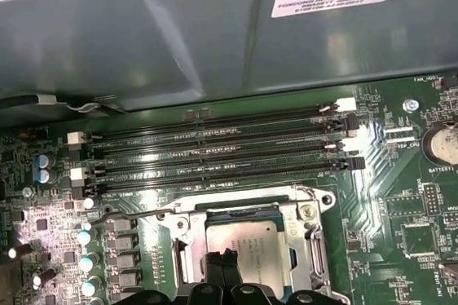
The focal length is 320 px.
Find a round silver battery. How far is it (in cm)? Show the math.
Pixel: (443, 144)
Edges: (439, 122), (439, 164)
Size in the image = 164 − 122 = 42 px
Actual size ≈ 2.2 cm
Distance = focal length × actual size / size in the image = 320 × 2.2 / 42 = 16.8 cm
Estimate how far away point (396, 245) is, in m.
0.173
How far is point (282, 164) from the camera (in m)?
0.181
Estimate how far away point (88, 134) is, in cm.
18.4
